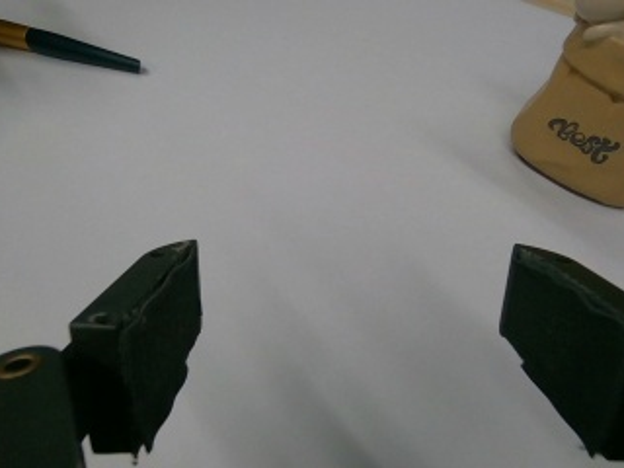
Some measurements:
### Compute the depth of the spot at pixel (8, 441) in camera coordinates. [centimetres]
roughly 4.7 cm

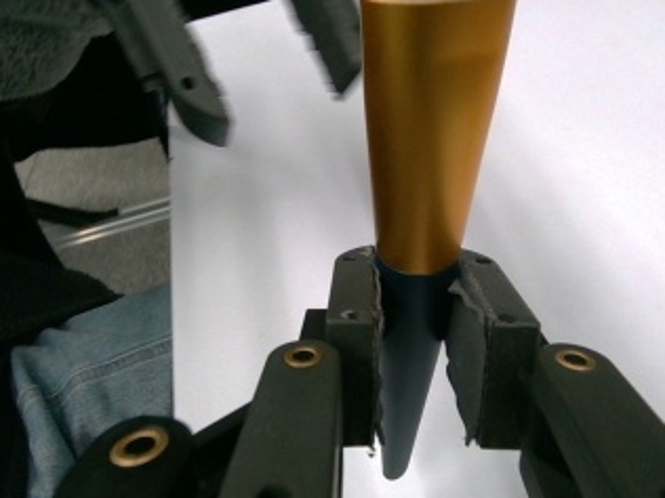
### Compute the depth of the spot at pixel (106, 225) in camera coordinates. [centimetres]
roughly 115.5 cm

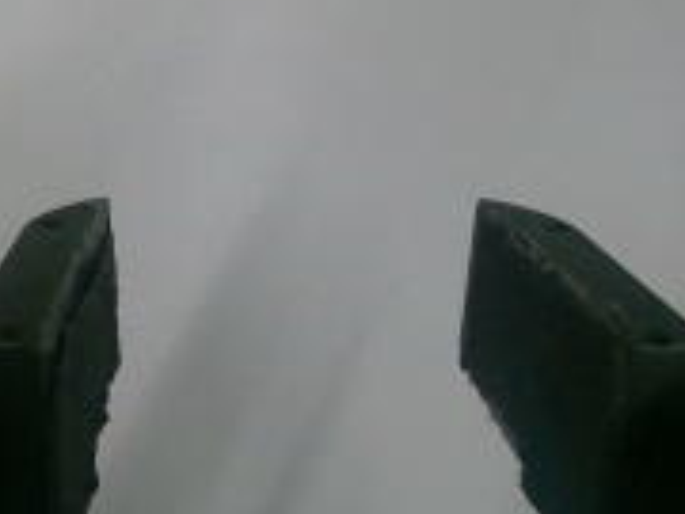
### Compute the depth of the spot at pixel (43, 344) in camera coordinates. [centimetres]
roughly 7.1 cm

